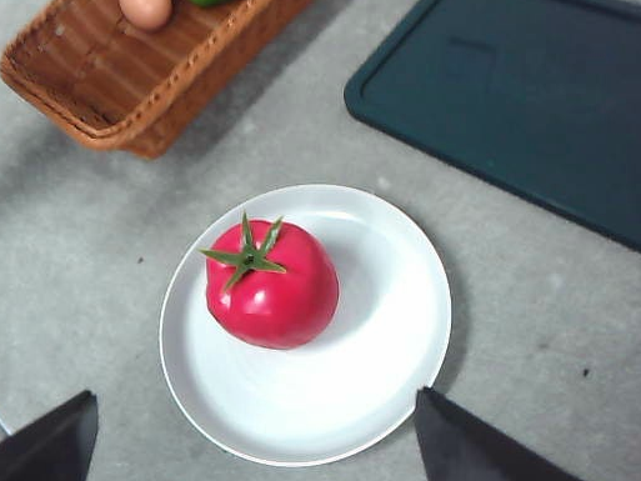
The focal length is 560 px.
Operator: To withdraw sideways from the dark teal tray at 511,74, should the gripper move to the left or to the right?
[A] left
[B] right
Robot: [A] left
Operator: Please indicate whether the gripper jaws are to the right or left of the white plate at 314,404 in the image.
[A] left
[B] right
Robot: [A] left
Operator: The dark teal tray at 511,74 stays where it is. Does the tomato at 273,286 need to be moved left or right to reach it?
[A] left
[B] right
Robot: [B] right
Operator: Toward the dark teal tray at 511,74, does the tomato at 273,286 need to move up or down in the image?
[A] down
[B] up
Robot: [B] up
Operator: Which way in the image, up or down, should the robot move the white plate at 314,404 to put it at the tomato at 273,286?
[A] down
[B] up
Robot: [B] up
